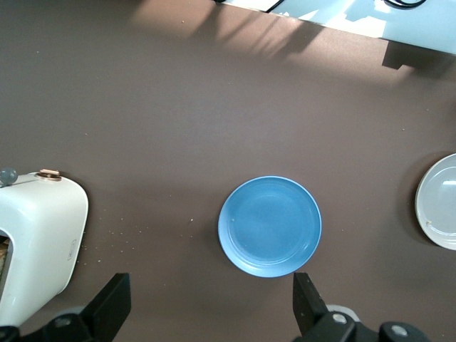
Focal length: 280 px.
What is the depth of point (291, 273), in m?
0.564
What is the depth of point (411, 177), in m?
0.563
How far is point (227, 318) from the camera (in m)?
0.564
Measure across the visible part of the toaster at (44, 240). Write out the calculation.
Physical size ≈ 22.3 cm
Edge pixels: (44, 169), (44, 304)
Size in pixels = 304 - 169 = 135 px
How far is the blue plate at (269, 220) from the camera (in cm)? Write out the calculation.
Physical size ≈ 19.9 cm
Edge pixels: (218, 226), (320, 226)
Size in pixels = 320 - 218 = 102 px
Depth = focal length × physical size / size in pixels = 280 × 19.9 / 102 = 54.6 cm
